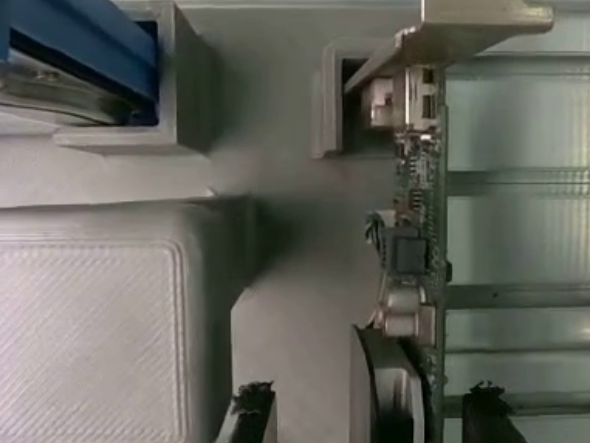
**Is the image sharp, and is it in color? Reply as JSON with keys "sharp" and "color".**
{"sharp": false, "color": true}

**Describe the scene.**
A circuit board with a metal bracket is seen edge-on at the right, above a pale surface with raised bars. Grey molded fixtures fill the left side, one of them holding a blue item. Dark gripper fingertips show along the bottom edge.

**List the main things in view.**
Circuit board, metal bracket, grey fixtures, blue item, gripper fingers

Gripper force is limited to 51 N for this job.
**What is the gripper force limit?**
The gripper force limit is 51 N.

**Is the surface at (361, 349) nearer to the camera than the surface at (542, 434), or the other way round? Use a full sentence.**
The surface at (542, 434) and the surface at (361, 349) differ in depth, and the closer of them is the surface at (361, 349).

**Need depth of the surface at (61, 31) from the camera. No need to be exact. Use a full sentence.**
The distance from the camera to the surface at (61, 31) comes out to 11 centimetres.

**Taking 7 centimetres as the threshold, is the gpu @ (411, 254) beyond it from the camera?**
yes

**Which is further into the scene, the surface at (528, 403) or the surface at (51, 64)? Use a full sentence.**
Of the surface at (528, 403) and the surface at (51, 64), the one farther from the camera is the surface at (528, 403).

